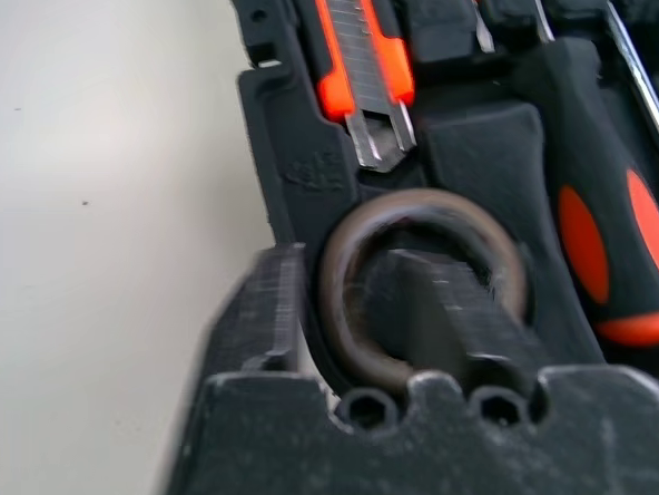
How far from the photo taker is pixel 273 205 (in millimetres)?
120

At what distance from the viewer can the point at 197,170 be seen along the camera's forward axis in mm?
152

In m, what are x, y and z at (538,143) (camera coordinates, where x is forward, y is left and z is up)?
(0.128, -0.060, 0.030)

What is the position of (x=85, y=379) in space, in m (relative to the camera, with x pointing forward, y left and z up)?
(0.136, 0.076, -0.041)

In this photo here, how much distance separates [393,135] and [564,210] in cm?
5.4

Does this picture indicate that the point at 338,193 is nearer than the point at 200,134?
Yes

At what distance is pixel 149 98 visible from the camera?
158mm

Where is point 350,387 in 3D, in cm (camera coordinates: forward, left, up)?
(11.3, -0.5, -3.5)

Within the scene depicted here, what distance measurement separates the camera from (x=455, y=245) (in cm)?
12.5

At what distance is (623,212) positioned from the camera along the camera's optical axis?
0.398 feet

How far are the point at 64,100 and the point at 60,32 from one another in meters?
0.029

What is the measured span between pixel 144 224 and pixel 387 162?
83mm

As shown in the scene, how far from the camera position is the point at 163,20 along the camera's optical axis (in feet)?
0.543

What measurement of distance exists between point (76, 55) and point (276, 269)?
132mm

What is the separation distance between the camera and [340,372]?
11.4cm

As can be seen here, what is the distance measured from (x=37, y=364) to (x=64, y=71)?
0.341 feet

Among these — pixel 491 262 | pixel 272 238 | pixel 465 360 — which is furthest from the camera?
pixel 272 238

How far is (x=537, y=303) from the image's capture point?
0.386 feet

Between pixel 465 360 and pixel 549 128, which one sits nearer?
pixel 465 360

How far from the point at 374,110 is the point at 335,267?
0.168 feet

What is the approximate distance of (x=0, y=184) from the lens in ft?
0.491

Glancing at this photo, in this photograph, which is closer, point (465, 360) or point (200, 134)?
point (465, 360)

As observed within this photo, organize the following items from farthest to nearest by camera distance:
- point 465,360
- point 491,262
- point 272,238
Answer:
1. point 272,238
2. point 491,262
3. point 465,360
